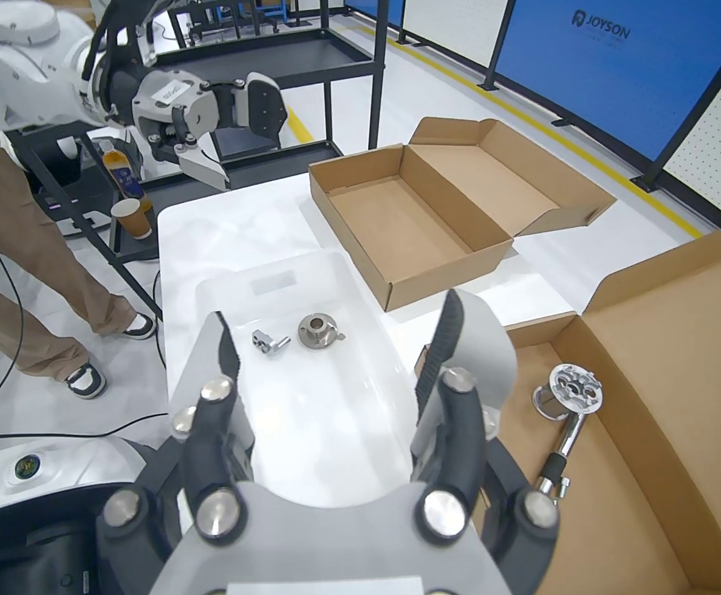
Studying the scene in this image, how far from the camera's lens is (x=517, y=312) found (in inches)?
17.82

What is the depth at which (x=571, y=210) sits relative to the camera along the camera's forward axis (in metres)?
0.48

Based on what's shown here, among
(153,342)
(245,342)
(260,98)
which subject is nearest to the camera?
(260,98)

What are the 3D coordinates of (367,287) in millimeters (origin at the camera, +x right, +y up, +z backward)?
(7, 11, -472)

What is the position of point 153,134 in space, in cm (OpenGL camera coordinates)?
(-18.8, 14.6, -25.2)

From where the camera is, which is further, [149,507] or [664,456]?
[664,456]

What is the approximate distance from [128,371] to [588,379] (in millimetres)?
1180

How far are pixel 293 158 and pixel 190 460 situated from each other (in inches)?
43.80

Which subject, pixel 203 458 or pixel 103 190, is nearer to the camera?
pixel 203 458

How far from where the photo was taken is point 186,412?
7.6 cm

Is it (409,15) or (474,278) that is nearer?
(474,278)

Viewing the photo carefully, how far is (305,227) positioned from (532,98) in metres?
2.43

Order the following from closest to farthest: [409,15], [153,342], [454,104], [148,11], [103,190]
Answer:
[148,11] < [153,342] < [103,190] < [454,104] < [409,15]

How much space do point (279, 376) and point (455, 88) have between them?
9.011ft

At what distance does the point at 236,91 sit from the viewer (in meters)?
0.29

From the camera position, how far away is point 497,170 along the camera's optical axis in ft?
1.99

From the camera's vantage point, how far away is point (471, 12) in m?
2.20

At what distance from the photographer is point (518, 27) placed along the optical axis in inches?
77.34

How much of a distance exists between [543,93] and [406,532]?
8.877 feet

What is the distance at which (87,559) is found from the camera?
48.5 cm

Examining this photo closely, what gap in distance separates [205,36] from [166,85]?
3.33 metres

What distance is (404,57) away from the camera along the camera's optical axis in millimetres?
2694

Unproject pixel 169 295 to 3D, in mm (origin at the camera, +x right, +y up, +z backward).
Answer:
(-290, 0, -437)
